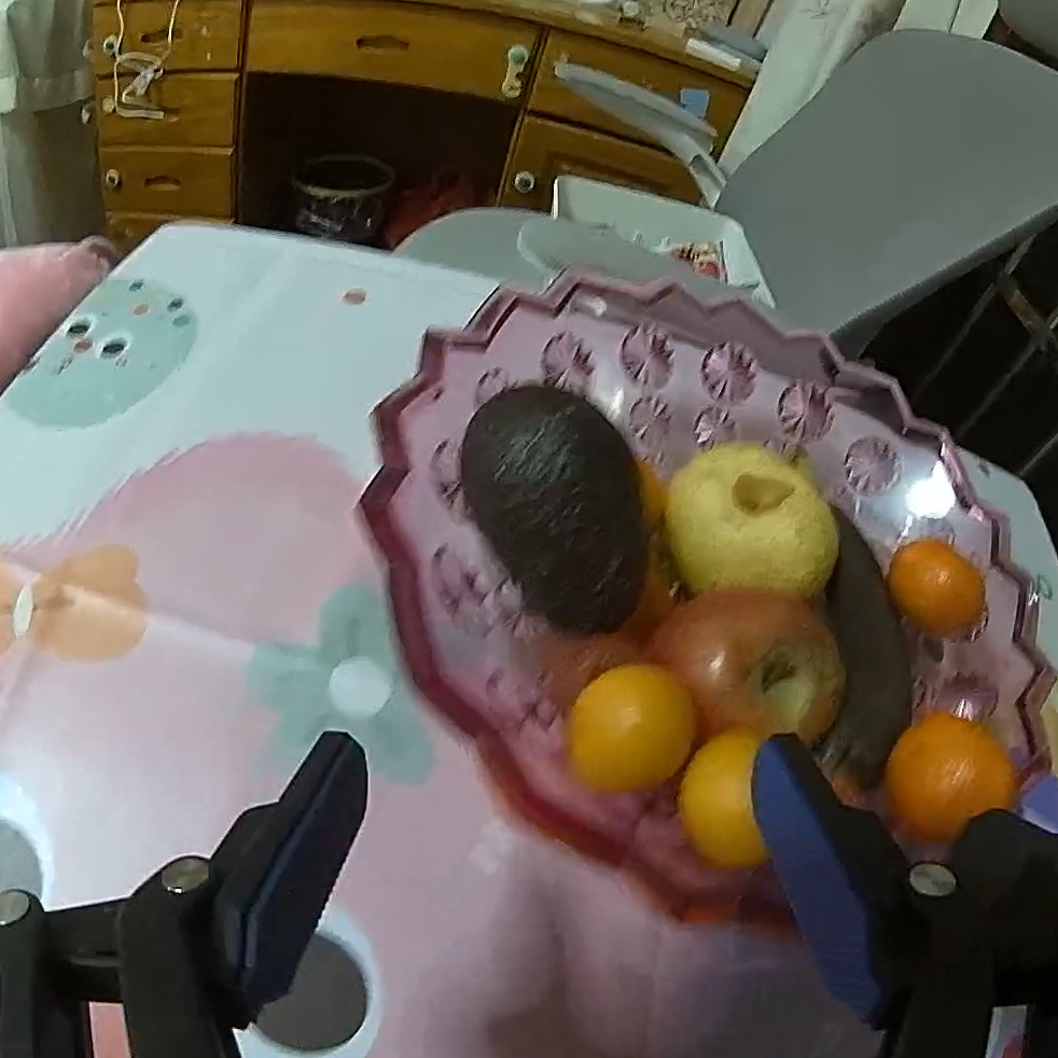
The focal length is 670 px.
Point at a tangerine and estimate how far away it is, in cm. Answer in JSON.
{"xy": [629, 726], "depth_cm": 16.3}
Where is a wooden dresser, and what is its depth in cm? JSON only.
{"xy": [426, 79], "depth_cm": 82.2}
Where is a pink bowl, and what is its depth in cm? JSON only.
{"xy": [677, 371], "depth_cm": 29.5}
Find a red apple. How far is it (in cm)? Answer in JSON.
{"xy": [755, 658], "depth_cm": 18.5}
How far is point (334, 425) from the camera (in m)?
0.28
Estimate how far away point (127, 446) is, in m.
0.24
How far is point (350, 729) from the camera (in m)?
0.21
